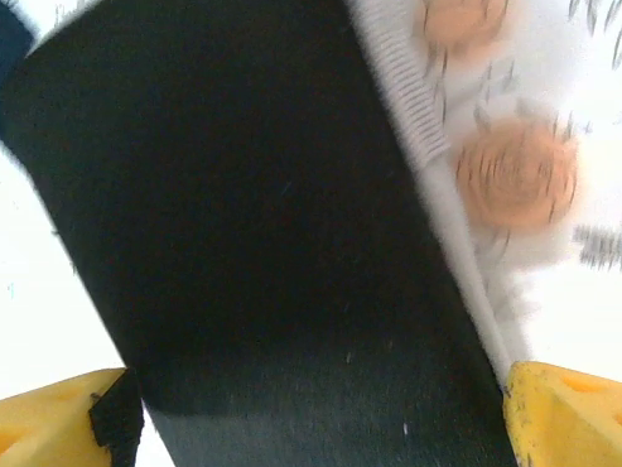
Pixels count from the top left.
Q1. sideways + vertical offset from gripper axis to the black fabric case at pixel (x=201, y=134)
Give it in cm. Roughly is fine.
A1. 2 cm to the left, 4 cm up.

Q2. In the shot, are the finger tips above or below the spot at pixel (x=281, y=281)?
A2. Below.

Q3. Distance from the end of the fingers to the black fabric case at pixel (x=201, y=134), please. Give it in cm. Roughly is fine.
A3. Roughly 5 cm.

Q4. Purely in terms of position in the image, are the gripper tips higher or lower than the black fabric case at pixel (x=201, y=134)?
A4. Lower.

